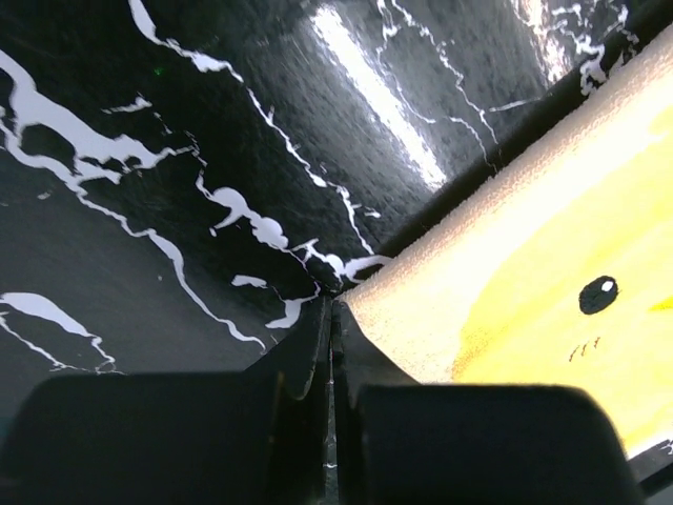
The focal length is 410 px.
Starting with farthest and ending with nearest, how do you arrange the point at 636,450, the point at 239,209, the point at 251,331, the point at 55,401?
the point at 636,450
the point at 251,331
the point at 239,209
the point at 55,401

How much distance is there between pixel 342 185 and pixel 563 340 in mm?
136

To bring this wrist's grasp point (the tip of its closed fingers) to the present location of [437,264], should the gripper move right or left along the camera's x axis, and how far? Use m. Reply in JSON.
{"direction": "right", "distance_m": 0.039}

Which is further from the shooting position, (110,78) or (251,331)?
(251,331)

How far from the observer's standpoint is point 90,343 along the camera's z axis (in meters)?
0.14

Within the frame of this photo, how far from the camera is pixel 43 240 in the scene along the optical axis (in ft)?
0.39

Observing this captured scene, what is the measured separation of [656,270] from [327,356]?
0.17 metres

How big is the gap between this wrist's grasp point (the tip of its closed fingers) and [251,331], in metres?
0.03

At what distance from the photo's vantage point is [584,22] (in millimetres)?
121

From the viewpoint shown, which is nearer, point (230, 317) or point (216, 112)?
point (216, 112)

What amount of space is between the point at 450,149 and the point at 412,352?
0.278 feet

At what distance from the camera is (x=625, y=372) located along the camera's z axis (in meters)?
0.22

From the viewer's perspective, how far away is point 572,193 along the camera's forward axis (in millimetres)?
148

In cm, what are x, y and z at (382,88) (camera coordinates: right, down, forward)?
(1.3, -4.8, 11.8)

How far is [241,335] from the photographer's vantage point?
0.493 feet

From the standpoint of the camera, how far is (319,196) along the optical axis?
130 millimetres

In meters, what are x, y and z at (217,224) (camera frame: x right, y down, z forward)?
(-0.037, -0.010, 0.127)

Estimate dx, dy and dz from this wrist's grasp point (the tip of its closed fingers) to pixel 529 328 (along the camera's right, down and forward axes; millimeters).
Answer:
(87, 13, 32)

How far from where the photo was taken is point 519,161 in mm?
139

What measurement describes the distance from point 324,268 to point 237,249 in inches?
1.21

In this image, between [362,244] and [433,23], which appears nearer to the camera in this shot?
[433,23]

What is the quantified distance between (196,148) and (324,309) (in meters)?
0.06

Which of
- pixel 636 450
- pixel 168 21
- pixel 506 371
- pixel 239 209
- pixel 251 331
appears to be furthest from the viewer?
pixel 636 450

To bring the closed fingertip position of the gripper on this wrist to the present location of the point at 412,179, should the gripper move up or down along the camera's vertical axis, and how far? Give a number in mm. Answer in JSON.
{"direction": "up", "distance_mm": 45}

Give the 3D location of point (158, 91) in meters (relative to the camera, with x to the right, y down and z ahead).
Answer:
(-0.047, -0.043, 0.105)

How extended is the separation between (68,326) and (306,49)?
4.50 inches

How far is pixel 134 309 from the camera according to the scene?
5.33 inches
